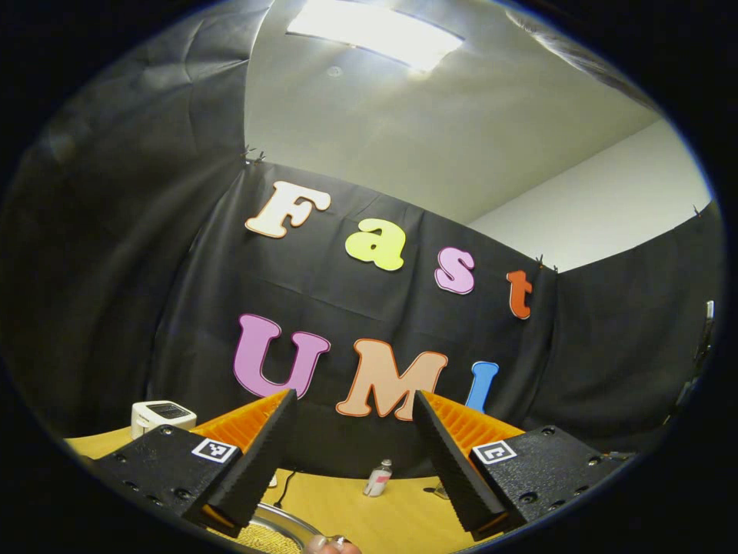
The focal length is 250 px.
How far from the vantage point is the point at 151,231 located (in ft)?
1.515

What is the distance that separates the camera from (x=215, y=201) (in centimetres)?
77.5

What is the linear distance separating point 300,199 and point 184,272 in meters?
0.551

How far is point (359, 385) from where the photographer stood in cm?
71.8

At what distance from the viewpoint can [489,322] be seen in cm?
92.1

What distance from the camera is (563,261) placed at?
1.145 metres

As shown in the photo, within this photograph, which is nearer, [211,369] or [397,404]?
[211,369]

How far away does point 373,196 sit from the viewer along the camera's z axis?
103.9 cm

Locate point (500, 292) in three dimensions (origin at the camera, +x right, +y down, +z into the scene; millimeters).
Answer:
(586, 78, 987)

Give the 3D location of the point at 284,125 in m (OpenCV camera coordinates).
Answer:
(-0.717, -1.502, 1.659)

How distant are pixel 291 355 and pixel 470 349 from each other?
0.655m

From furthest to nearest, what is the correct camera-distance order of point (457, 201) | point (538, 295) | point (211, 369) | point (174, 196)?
point (457, 201) > point (538, 295) > point (211, 369) > point (174, 196)

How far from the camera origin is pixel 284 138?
1.799m

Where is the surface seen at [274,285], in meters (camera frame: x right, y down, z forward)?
(-0.311, 0.030, 0.766)

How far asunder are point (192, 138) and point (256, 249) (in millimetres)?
492

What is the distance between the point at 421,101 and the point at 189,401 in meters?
2.369

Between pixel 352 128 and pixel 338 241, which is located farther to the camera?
pixel 352 128

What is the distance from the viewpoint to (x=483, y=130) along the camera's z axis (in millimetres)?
1510

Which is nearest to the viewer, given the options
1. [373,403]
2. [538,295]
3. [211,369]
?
[211,369]

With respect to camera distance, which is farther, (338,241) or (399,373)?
(338,241)

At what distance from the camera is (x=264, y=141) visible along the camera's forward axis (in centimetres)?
181.7

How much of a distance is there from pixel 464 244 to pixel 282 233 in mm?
776

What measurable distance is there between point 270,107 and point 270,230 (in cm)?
164.5
